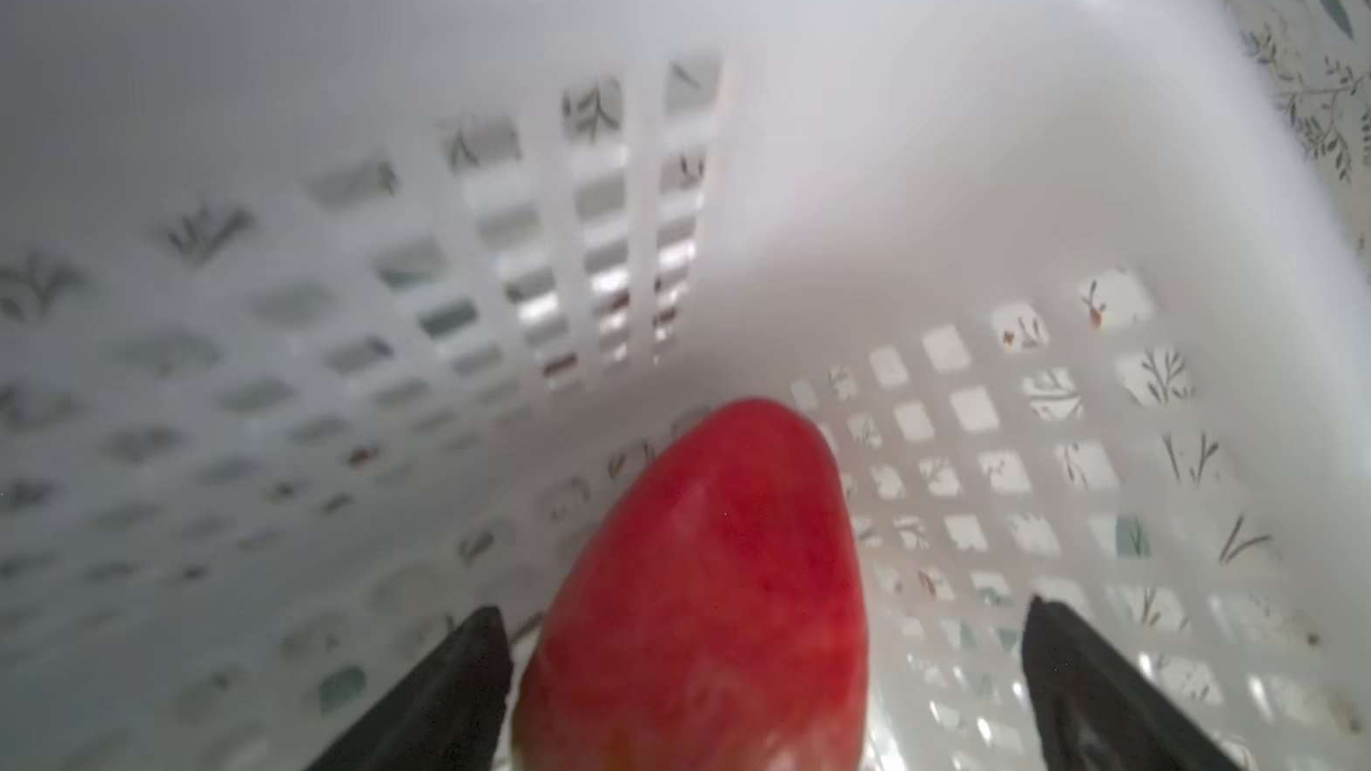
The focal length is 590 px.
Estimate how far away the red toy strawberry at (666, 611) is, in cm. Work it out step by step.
Actual span ≈ 5.1 cm
Edge pixels: (549, 611), (865, 611)
Span in the image = 865 - 549 = 316 px
Depth = focal length * actual span / span in the image = 590 * 5.1 / 316 = 9.5 cm
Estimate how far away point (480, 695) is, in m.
0.085
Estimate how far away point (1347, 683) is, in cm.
6.6
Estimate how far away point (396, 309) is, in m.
0.065
